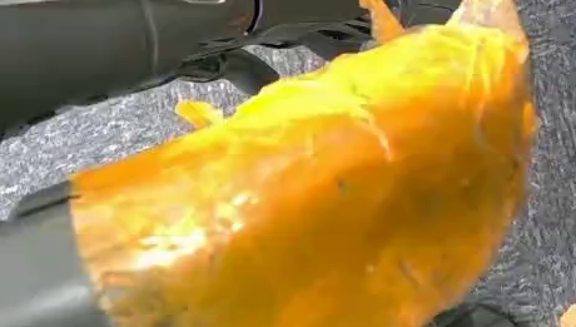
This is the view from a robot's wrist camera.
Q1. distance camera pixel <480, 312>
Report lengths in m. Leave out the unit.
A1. 0.589

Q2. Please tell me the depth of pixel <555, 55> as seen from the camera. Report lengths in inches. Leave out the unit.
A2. 23.5

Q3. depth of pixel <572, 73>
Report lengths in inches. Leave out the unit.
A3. 23.0

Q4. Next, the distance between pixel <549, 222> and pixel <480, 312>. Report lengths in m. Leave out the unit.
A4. 0.126

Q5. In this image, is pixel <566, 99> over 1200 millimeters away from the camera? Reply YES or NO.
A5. NO.

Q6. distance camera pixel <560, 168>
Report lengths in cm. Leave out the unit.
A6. 57.7

